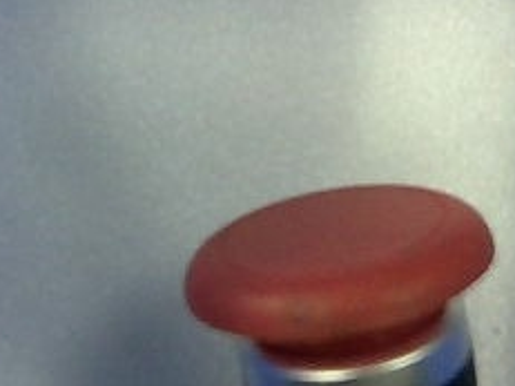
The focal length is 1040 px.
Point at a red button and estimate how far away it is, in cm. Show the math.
Position in the image: (342, 275)
Edge pixels: (188, 274), (480, 274)
Size in pixels = 480 − 188 = 292 px
True size ≈ 3.9 cm
Distance from the camera = focal length × true size / size in pixels = 1040 × 3.9 / 292 = 13.9 cm
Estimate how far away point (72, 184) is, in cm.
16.4
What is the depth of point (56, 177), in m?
0.16
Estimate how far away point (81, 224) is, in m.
0.16
